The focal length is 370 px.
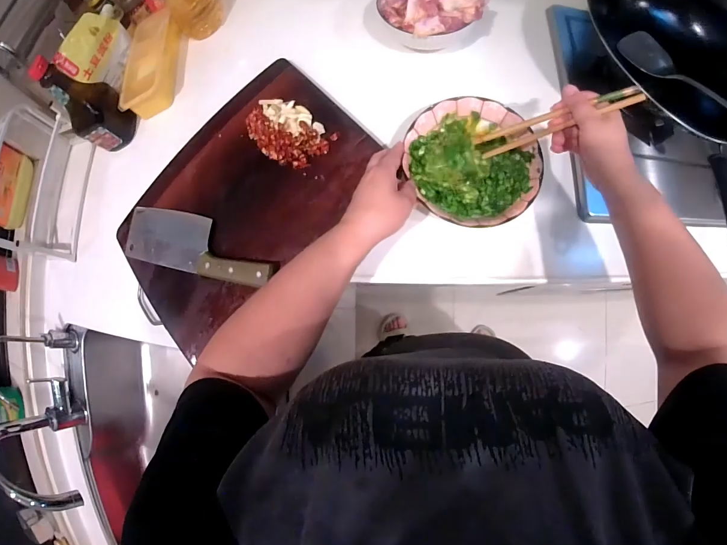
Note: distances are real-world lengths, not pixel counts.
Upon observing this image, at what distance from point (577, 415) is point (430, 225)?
1.066 ft

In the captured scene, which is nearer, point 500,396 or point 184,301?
point 500,396

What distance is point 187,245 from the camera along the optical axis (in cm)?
47.6

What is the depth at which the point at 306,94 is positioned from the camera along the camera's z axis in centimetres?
48.5

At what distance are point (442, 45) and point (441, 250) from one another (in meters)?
0.33

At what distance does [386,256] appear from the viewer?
475mm

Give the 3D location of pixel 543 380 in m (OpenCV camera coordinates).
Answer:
(0.114, 0.074, 0.215)

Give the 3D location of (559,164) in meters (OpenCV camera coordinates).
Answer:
(0.266, -0.149, 0.443)

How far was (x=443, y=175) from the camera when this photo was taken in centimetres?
39.9

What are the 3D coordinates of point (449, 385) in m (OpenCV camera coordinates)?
(0.055, 0.076, 0.235)

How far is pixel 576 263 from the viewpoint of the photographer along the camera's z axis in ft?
1.43

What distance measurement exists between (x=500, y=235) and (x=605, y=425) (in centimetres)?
31.7

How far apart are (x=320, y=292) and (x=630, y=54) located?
0.54 m

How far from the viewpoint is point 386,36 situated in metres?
0.50

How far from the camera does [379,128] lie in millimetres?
490

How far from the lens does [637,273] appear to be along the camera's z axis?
0.874 ft

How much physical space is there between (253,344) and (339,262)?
0.360 ft

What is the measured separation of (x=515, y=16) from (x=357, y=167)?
38.7cm

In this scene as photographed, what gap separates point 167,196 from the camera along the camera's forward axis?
0.51m
